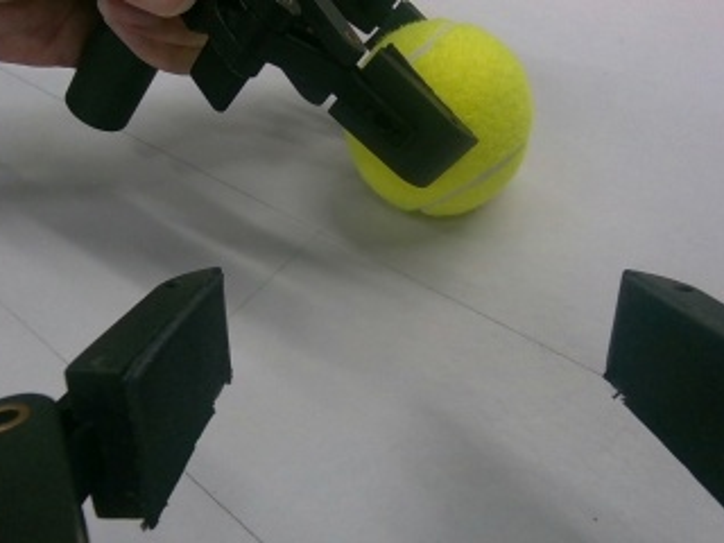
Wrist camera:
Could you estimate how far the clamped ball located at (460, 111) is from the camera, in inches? 5.9 in.
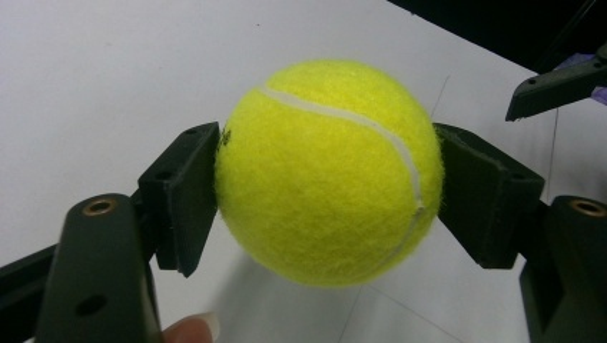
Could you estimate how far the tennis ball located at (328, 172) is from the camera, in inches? 2.3 in.
